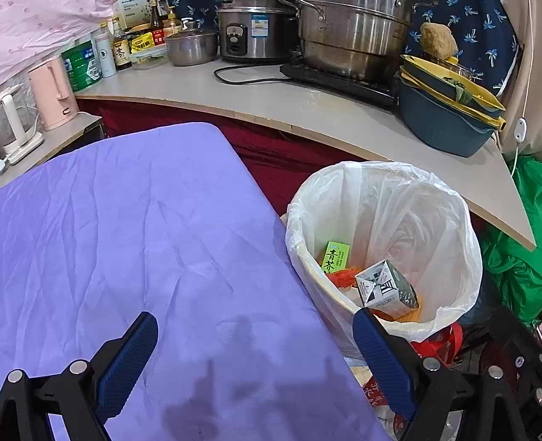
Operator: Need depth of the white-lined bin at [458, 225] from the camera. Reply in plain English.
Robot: The camera sees the white-lined bin at [458, 225] at a depth of 27.8cm.
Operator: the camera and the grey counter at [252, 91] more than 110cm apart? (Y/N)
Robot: N
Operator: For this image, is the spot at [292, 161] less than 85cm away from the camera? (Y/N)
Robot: Y
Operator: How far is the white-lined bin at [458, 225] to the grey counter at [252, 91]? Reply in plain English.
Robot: The distance separating the white-lined bin at [458, 225] and the grey counter at [252, 91] is roughly 47.0cm.
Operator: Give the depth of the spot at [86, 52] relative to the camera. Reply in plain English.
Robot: The camera sees the spot at [86, 52] at a depth of 60.6cm.
